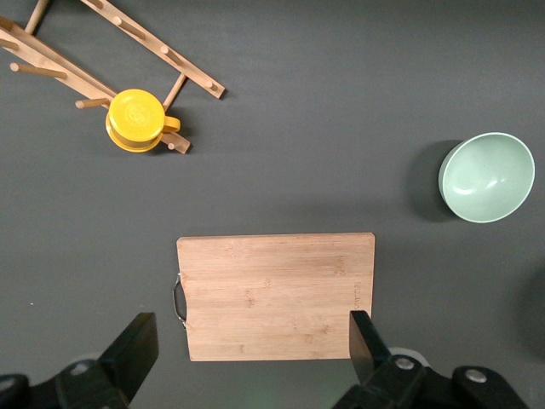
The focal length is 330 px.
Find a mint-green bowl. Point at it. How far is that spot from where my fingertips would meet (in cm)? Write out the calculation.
Where the fingertips would meet: at (254, 333), depth ≈ 16.4 cm
Mint-green bowl: at (487, 174), depth ≈ 51.9 cm
Ahead = object depth - fingertip depth = 51.9 - 16.4 = 35.5 cm
Right of the fingertips ≈ 34.7 cm
Down from the fingertips ≈ -11.6 cm
Straight-line distance = sqrt(ahead^2 + right^2 + down^2) = sqrt(35.5^2 + 34.7^2 + (-11.6)^2) = 51.0 cm
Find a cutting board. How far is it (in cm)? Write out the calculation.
Location: (275, 297)
Edges: (185, 299), (372, 295)
Size in the image = sqrt((372 - 185)^2 + (299 - 295)^2) = 187 px
Real size ≈ 32.6 cm
Distance from the camera = focal length * real size / size in the image = 330 * 32.6 / 187 = 57.5 cm
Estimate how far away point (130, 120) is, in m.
0.413
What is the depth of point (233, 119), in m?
0.516
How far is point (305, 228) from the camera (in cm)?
55.7
